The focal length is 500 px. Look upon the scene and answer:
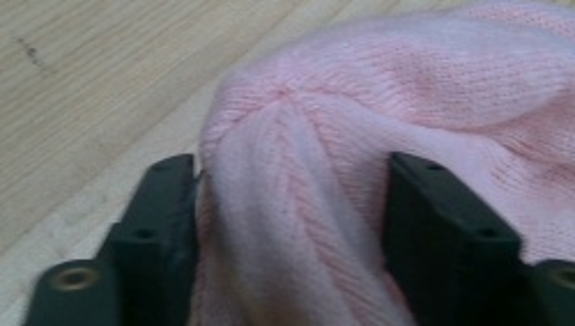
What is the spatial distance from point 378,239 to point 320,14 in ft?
0.288

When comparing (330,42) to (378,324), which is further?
(330,42)

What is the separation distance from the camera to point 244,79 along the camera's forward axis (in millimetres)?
108

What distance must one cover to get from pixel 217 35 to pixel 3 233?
0.084m

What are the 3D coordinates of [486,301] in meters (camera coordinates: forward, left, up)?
(0.075, -0.028, -0.020)

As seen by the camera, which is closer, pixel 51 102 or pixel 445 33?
pixel 445 33

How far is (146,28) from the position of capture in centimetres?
15.0

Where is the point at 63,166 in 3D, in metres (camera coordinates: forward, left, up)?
(0.134, 0.063, -0.001)

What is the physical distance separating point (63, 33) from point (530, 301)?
139mm

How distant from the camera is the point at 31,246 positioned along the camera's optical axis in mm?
126

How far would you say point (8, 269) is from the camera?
0.406 ft

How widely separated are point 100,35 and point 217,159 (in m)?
0.073

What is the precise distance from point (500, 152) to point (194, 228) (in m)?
0.074

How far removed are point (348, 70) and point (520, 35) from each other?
4.0cm

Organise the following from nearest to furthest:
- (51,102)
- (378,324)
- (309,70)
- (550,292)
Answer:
(550,292)
(378,324)
(309,70)
(51,102)

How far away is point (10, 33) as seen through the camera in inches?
5.61

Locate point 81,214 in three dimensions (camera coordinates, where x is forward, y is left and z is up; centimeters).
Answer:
(13.1, 5.6, -1.4)

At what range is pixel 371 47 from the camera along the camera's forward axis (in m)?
0.112

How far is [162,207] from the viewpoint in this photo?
79mm

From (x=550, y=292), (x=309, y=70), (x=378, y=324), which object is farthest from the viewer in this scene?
(x=309, y=70)

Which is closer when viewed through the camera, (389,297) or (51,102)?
(389,297)

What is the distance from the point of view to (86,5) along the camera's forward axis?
0.149m

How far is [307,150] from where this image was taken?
3.93 inches
